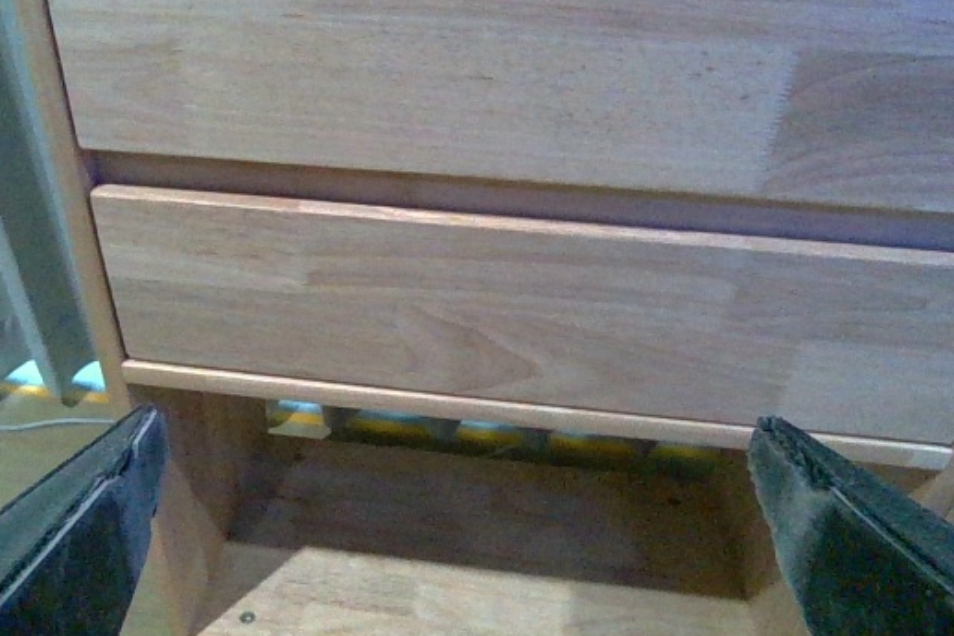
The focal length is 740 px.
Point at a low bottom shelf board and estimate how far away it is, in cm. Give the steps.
Pixel: (566, 587)
Opposite edges: (223, 552), (746, 605)
Size in the image = sqrt((746 - 223)^2 + (605 - 552)^2) = 526 px
True size: about 53.6 cm
Distance = focal length * true size / size in the image = 740 * 53.6 / 526 = 75.4 cm
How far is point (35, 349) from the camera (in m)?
1.098
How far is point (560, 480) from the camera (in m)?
0.873
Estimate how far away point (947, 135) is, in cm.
35.3
